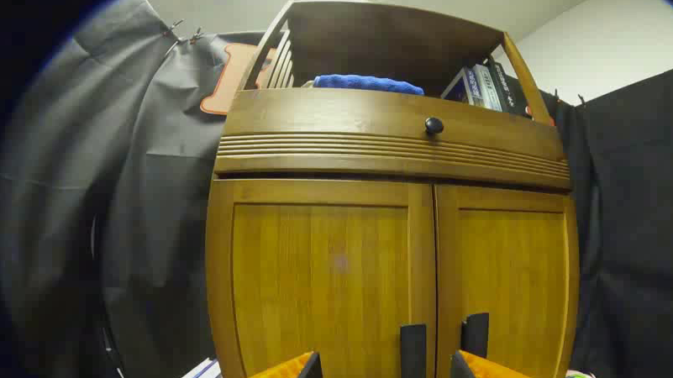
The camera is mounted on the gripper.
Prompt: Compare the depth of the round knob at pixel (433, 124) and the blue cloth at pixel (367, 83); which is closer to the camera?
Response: the round knob

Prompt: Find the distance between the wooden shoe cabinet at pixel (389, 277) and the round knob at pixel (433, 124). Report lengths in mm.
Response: 221 millimeters

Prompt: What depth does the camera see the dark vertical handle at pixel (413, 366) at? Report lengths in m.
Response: 0.223 meters

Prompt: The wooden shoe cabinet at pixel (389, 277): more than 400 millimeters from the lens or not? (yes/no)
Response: no

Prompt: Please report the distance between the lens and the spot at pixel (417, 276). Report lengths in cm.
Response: 27.7 centimeters

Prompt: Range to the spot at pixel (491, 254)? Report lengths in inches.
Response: 11.3 inches

